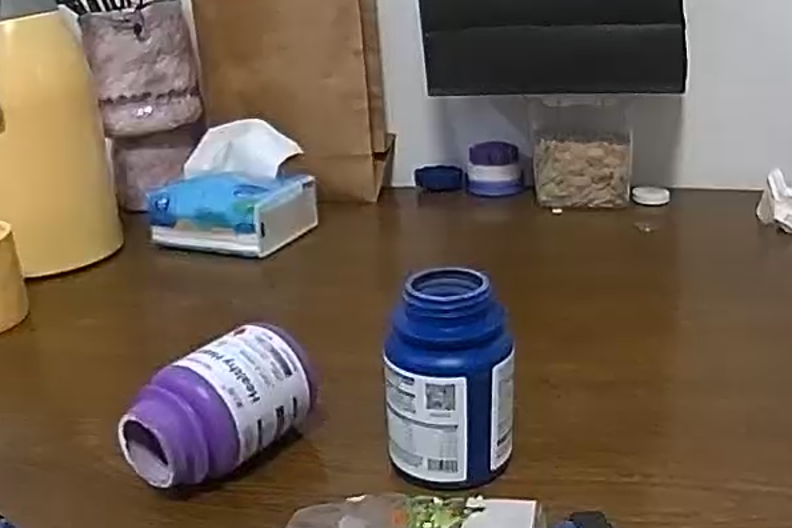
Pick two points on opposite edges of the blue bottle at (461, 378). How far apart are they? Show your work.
Real size ≈ 6.2 cm
Opposite edges: (384, 378), (514, 378)
Size in the image = 514 − 384 = 130 px
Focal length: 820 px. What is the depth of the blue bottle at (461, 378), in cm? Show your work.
Depth = focal length × real size ÷ size in the image = 820 × 6.2 ÷ 130 = 39.1 cm
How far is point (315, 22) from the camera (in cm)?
84.9
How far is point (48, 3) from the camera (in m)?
0.729
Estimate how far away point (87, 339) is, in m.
0.622
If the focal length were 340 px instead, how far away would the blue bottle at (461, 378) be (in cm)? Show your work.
Depth = focal length × real size ÷ size in the image = 340 × 6.2 ÷ 130 = 16.2 cm
